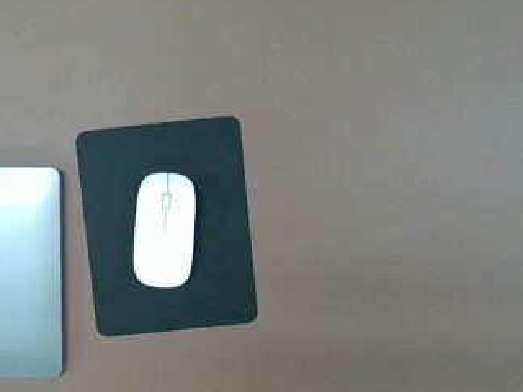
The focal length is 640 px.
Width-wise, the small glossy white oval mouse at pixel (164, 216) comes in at 6 cm.
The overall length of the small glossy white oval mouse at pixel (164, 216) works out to 11 cm.
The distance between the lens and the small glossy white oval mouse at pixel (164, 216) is 61 cm.
